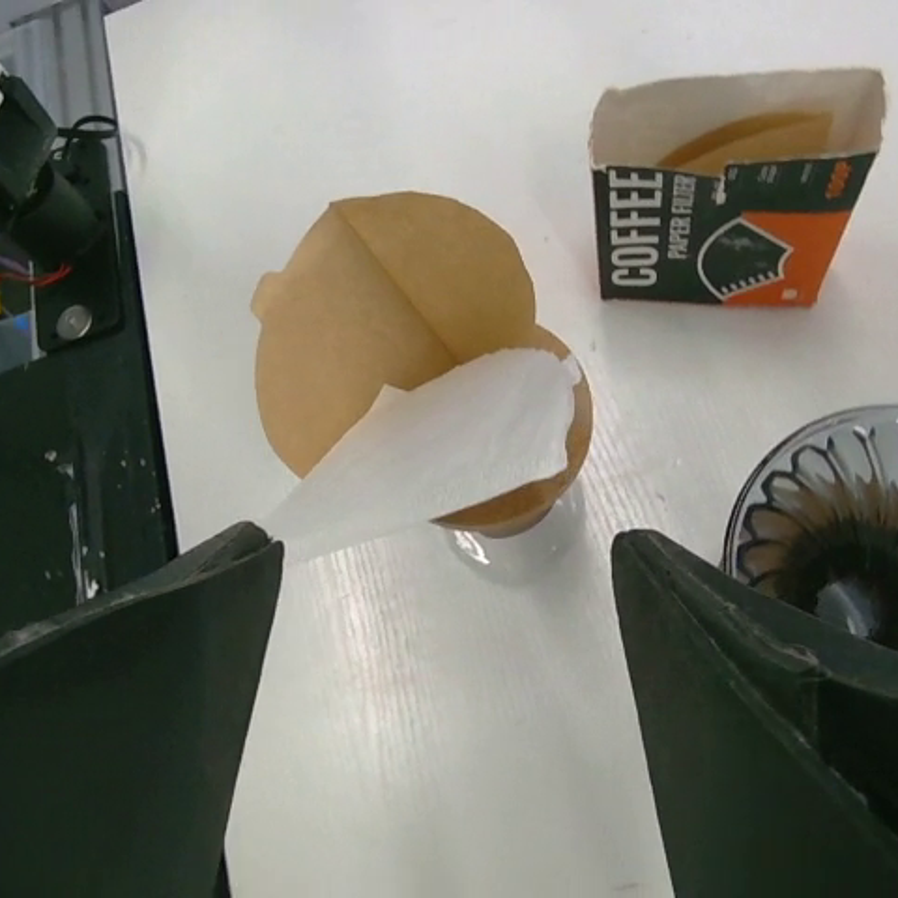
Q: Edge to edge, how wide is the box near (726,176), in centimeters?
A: 13.0 cm.
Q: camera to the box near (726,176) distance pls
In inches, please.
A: 14.2 in.
